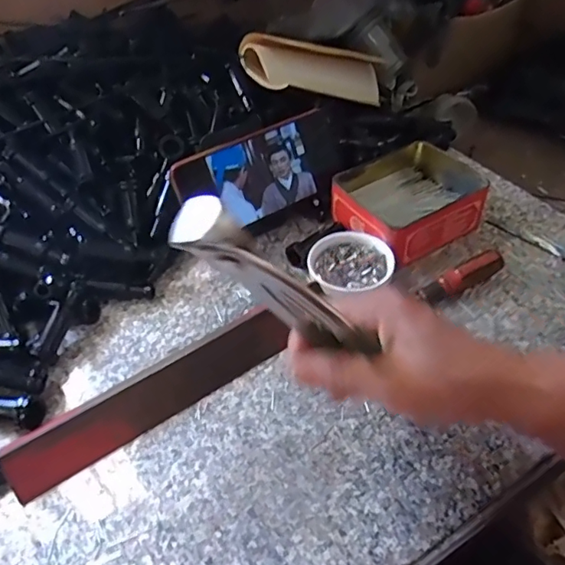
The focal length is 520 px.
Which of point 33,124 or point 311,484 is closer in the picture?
point 311,484

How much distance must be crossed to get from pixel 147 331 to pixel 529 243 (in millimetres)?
364

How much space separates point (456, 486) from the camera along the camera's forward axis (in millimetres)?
333

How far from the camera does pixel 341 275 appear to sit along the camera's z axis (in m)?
0.454

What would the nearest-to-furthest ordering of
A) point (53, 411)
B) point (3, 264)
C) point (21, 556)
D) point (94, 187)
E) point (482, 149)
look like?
1. point (21, 556)
2. point (53, 411)
3. point (3, 264)
4. point (94, 187)
5. point (482, 149)

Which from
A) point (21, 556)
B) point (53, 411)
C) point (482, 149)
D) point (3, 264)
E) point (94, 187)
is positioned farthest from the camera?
point (482, 149)

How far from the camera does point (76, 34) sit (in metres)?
0.547

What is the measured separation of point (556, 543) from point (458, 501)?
61.2 cm

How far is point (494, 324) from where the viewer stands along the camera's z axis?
0.427 metres

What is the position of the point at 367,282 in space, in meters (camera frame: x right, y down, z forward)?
(0.073, 0.000, 0.441)

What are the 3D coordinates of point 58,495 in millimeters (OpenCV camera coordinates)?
(-148, 141, 342)

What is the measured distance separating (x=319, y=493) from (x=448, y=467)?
0.285 feet

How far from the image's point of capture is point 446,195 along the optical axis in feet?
1.760

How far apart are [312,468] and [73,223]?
1.018 ft

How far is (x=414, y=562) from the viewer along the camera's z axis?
0.303 m

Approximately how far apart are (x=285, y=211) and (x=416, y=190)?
0.458 ft

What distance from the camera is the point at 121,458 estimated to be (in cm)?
35.8

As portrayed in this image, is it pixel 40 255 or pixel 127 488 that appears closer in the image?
pixel 127 488

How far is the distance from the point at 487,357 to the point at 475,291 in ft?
0.649

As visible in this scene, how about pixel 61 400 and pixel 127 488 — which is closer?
pixel 127 488

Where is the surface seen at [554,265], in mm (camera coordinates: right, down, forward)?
(248, -16, 472)

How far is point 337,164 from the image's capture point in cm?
52.6

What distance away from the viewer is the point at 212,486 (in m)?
0.341
